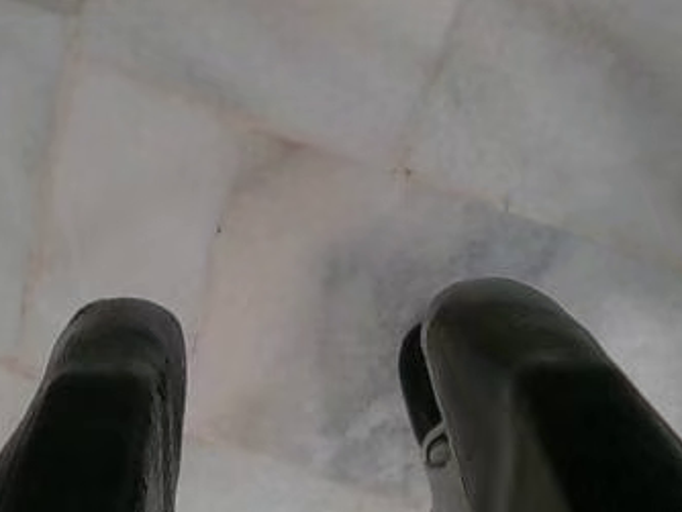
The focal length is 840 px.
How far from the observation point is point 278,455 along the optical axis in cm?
67.8

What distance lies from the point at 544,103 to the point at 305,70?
0.598 ft

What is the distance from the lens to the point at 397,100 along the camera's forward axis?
646 millimetres

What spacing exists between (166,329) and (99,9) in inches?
23.19

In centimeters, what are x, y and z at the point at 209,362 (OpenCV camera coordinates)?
(-10.9, 8.8, 67.0)

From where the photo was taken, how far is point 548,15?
639 mm

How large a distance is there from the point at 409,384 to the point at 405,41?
0.857 ft

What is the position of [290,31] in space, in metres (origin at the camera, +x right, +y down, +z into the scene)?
(-0.040, -0.172, 0.641)

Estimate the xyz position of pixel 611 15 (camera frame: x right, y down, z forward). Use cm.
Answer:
(19.8, -17.7, 63.9)

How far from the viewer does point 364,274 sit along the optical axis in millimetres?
661

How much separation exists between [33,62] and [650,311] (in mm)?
522

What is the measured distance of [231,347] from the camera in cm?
66.9

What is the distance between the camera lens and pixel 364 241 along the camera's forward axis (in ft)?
2.158

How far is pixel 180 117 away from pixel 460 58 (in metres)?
0.220

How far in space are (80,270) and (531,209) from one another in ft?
1.188

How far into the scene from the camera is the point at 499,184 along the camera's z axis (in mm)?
652

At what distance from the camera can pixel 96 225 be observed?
65.8 cm

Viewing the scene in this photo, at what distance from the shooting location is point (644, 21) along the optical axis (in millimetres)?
639
